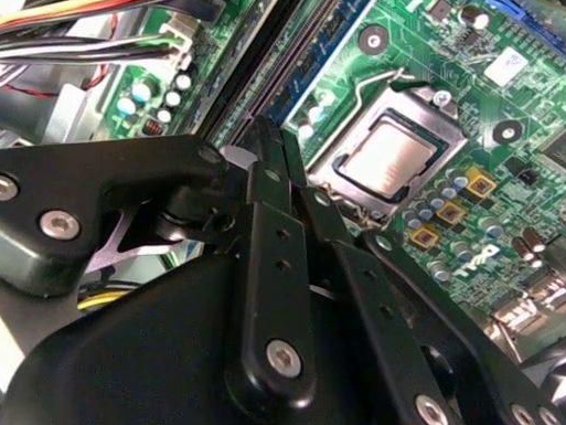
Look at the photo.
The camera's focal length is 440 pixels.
Suppose the processor socket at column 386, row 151 and a cup placed at the exact middle of the image trade positions. Which way does the cup travel, left or right?
Answer: Right.
If the hand sits mid-frame, which side of it, right or left, has less room to spare because of the green motherboard at column 494, row 222?
Answer: Right.
When the green motherboard at column 494, row 222 is dragged toward the photo's centre, which side of it trails, left or right?
Answer: Right.
To get the processor socket centred in the shot as soon as possible, should the camera turn right or left?
Answer: Right.
